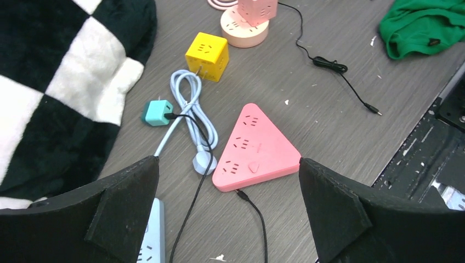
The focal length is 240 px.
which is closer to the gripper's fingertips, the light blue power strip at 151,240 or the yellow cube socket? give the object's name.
the light blue power strip

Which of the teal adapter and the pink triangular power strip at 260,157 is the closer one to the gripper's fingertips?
the pink triangular power strip

